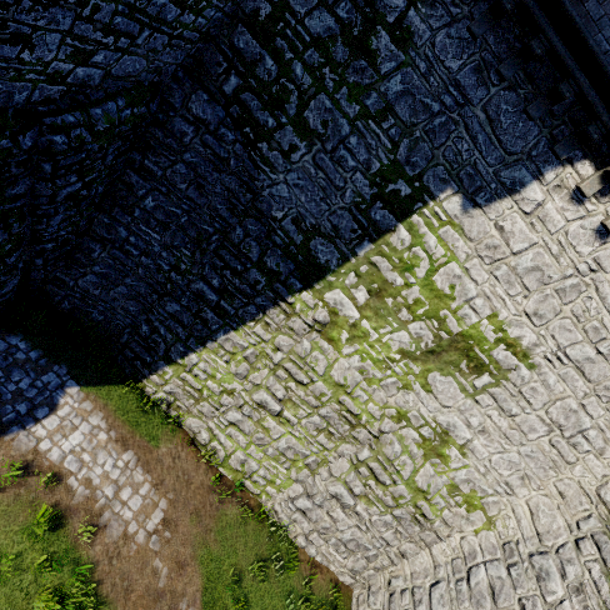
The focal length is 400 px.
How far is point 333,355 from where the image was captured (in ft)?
37.6

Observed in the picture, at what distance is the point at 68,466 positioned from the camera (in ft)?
29.7

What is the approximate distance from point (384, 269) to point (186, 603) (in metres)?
9.19

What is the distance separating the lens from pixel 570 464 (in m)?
11.6

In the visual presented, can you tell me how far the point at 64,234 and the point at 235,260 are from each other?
13.3 ft

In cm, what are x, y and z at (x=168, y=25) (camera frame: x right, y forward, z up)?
(-253, 693, 516)

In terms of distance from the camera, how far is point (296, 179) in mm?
9591

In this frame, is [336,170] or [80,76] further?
[336,170]

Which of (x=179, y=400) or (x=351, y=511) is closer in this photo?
(x=179, y=400)

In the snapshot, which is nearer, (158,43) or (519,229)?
(158,43)

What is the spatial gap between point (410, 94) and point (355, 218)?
2932 mm

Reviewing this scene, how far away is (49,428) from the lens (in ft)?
30.0

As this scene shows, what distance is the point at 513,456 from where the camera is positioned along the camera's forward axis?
11882 millimetres

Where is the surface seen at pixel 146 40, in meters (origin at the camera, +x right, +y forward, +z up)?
(-2.89, 6.85, 4.83)

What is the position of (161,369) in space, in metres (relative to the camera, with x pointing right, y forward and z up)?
(-4.11, 11.42, -1.80)

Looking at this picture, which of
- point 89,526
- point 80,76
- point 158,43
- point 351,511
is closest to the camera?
point 80,76

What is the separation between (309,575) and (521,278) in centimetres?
1080

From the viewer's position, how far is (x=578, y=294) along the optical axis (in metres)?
9.62

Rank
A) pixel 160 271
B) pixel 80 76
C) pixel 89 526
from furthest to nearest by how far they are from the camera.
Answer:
1. pixel 160 271
2. pixel 89 526
3. pixel 80 76

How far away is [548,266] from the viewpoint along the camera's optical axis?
9.46 meters

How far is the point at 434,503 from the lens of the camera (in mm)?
12729

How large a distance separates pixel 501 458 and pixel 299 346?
6.62m

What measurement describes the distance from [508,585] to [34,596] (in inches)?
441
